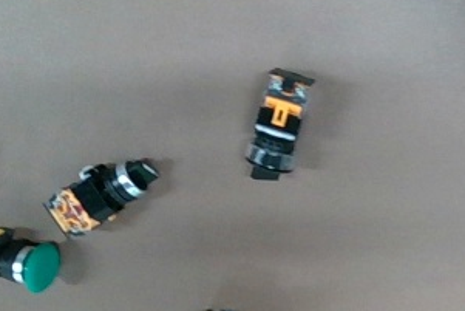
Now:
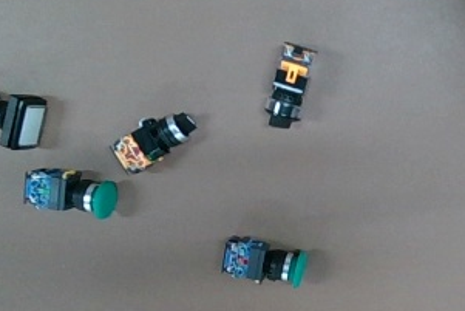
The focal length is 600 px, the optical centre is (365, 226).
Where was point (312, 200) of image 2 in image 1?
[308, 267]
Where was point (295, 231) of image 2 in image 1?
[287, 304]
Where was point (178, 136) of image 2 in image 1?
[132, 191]
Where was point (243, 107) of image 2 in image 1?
[218, 150]
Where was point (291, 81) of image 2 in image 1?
[279, 123]
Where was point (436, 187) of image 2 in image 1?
out of view
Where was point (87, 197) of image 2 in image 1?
[17, 265]
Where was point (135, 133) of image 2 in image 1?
[75, 188]
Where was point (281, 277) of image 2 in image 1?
out of view
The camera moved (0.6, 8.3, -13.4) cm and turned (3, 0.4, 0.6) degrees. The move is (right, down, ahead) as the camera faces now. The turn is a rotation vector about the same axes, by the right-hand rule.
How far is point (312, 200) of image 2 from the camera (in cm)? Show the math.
Match in image 1: (308, 267)
Lens distortion: small
Corrected for the turn = (308, 267) rotated by (-3, -0.4, -0.6) degrees = (304, 299)
Disparity in y = 299 - 200 = 99 px
Pixels from centre = 299 - 226 = 73 px
Depth = (focal length * move down - pixels from centre * move ahead) / disparity = (600 * 8.3 - 73 * (-13.4)) / 99 = (4980 - (-978.2)) / 99 = 5958.2 / 99 = 60.2 cm
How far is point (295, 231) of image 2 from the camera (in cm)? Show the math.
Match in image 1: (287, 304)
Lens distortion: small
Corrected for the turn = (287, 304) rotated by (-3, -0.4, -0.6) degrees = (283, 337)
Disparity in y = 337 - 231 = 106 px
Pixels from centre = 337 - 226 = 111 px
Depth = (focal length * move down - pixels from centre * move ahead) / disparity = (600 * 8.3 - 111 * (-13.4)) / 106 = (4980 - (-1487.4)) / 106 = 6467.4 / 106 = 61.0 cm
